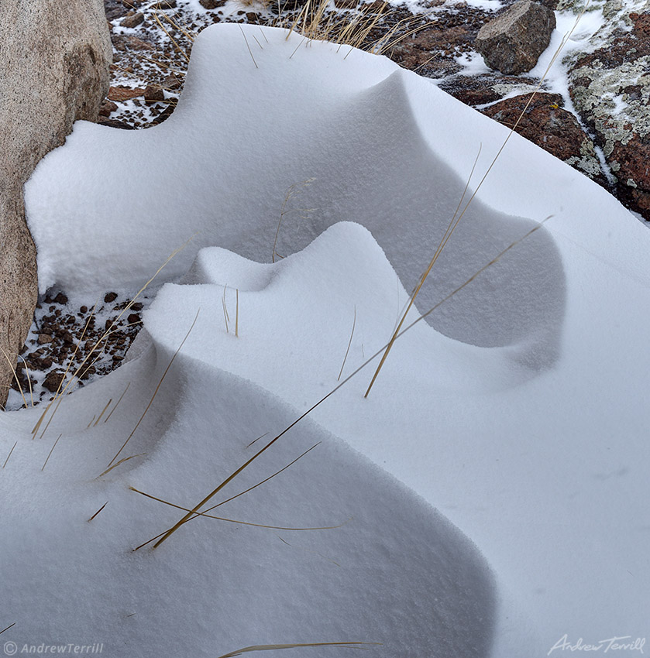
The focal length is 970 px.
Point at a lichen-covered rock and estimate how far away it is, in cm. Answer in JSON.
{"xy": [550, 130], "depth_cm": 140.8}
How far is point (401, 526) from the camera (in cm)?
78.3
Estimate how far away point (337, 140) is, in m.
1.210
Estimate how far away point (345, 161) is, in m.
1.194
